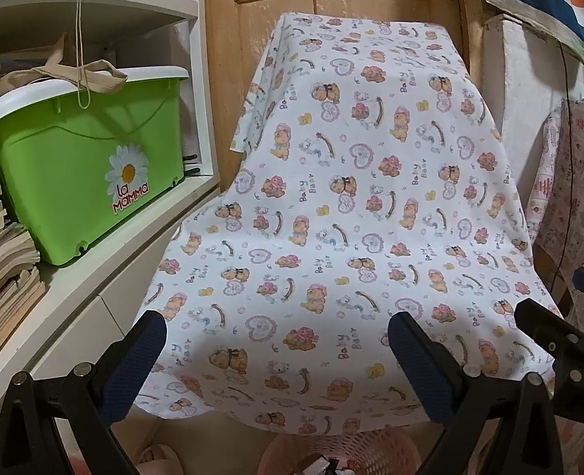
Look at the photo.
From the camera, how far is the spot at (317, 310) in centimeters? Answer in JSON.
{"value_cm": 28.1}
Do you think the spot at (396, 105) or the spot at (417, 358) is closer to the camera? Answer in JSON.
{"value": "spot at (417, 358)"}
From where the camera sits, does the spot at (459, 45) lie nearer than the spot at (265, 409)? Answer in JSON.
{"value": false}
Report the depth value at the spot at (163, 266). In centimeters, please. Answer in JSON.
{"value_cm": 33.6}
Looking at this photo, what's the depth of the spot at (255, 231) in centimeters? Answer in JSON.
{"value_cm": 39.0}
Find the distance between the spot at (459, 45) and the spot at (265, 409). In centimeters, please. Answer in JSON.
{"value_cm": 85.0}
